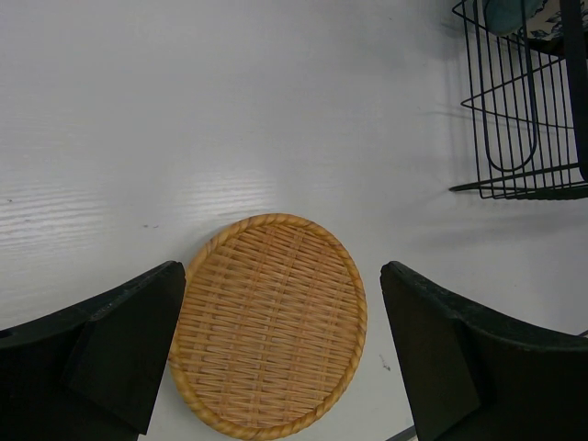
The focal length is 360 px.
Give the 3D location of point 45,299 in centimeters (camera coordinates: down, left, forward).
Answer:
(4.7, 16.0, 22.6)

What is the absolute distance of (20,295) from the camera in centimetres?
22.0

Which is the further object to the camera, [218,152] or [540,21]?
[540,21]

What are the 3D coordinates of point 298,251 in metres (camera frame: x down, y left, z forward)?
(0.021, -0.001, 0.303)

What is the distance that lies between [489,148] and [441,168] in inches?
4.05

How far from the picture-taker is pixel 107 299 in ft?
0.324

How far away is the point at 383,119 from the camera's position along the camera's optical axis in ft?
1.263

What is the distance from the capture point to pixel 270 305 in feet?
0.953

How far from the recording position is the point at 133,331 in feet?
0.340

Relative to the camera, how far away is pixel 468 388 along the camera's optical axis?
0.077 m

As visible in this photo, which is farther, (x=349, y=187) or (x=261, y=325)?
(x=349, y=187)

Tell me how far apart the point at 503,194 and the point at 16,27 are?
51.5 cm

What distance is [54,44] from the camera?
239 millimetres

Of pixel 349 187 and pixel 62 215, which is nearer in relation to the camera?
pixel 62 215

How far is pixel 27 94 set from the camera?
22.9cm

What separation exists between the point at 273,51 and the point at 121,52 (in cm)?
12.8

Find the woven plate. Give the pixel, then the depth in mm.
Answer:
(271,322), 290 mm

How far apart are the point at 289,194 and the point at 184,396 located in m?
0.178
